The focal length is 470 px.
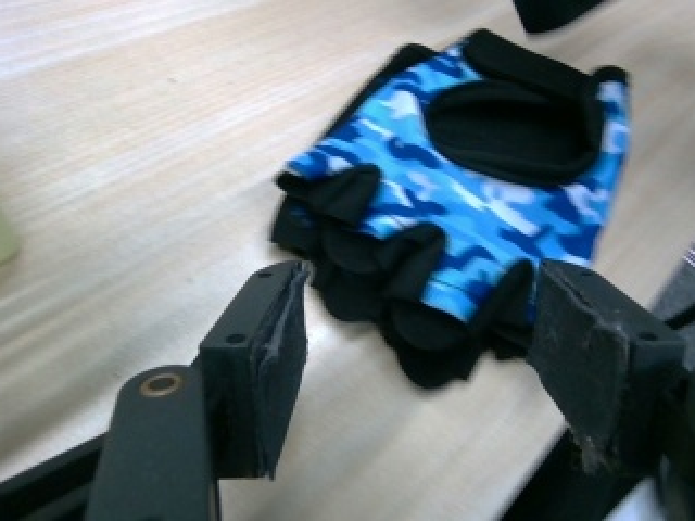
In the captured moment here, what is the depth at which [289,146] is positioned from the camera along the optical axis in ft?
0.529

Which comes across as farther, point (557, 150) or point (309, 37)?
point (309, 37)

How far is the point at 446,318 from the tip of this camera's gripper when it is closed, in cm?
1.3

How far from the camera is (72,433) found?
108 millimetres

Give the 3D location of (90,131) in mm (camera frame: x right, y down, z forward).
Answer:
(-78, -39, 150)

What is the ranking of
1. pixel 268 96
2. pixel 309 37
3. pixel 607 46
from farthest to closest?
pixel 607 46
pixel 309 37
pixel 268 96

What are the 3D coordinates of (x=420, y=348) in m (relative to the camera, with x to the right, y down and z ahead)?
(0.019, 0.023, 0.120)

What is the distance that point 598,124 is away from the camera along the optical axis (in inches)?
5.88

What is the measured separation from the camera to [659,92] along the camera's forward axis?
222 millimetres

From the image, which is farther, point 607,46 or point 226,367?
point 607,46

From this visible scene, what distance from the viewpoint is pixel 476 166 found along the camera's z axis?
0.464 ft

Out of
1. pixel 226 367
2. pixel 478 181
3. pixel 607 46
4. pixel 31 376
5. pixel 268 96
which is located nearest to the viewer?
pixel 226 367

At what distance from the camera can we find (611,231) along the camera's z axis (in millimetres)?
168

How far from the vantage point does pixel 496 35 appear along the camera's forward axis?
16.6 cm

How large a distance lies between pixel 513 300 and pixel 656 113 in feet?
0.525

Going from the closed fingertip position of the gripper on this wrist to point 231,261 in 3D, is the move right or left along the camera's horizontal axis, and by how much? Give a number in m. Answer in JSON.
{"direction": "left", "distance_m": 0.051}

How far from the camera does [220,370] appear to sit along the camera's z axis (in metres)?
0.068

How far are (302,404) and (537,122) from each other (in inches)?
4.83

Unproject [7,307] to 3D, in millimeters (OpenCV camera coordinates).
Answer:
(-81, 11, 119)

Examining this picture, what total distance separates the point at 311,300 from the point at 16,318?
0.071 m

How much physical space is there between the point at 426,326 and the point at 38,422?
9.1 cm

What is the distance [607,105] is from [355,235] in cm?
9.9

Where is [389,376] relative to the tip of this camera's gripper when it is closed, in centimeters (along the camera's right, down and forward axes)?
(-0.7, 2.4, 1.4)

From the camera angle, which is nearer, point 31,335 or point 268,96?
point 31,335

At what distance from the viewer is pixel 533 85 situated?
157 mm

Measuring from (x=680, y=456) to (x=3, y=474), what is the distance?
0.124 m

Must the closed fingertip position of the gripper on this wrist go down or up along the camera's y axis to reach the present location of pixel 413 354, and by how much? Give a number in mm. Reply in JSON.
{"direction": "down", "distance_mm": 18}
